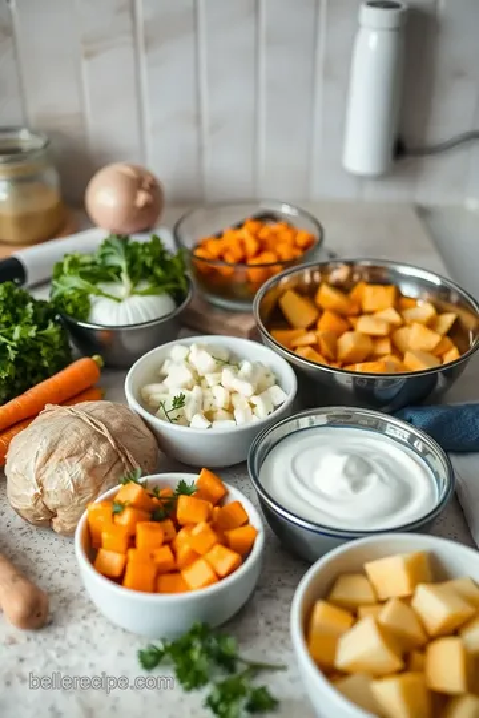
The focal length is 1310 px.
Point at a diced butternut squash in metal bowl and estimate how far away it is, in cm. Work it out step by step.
Pixel: (365, 329)
Endpoints: (274, 319), (453, 339)
Apparent span = sqrt((453 - 274)**2 + (339 - 319)**2) = 180 px
True span ~ 14.8 cm
Distance from the camera = focal length * true span / apparent span = 1310 * 14.8 / 180 = 107.7 cm
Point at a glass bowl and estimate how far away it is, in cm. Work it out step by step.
Pixel: (238, 273)
Endpoints: (189, 265), (318, 222)
Apparent span = sqrt((318 - 189)**2 + (265 - 222)**2) = 136 px
True span ~ 12.2 cm
Distance from the camera = focal length * true span / apparent span = 1310 * 12.2 / 136 = 117.5 cm
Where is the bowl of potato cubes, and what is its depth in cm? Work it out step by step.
Pixel: (210, 396)
Endpoints: (128, 402), (296, 390)
Apparent span = sqrt((296 - 128)**2 + (402 - 390)**2) = 168 px
True span ~ 12.8 cm
Distance from the camera = focal length * true span / apparent span = 1310 * 12.8 / 168 = 99.8 cm
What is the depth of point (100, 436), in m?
0.932
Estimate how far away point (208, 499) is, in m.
0.910
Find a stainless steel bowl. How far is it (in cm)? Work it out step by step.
Pixel: (349, 418)
Endpoints: (258, 497), (442, 452)
Apparent span = sqrt((442 - 258)**2 + (497 - 452)**2) = 189 px
True span ~ 13.5 cm
Distance from the camera = focal length * true span / apparent span = 1310 * 13.5 / 189 = 93.6 cm
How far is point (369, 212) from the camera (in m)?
1.350
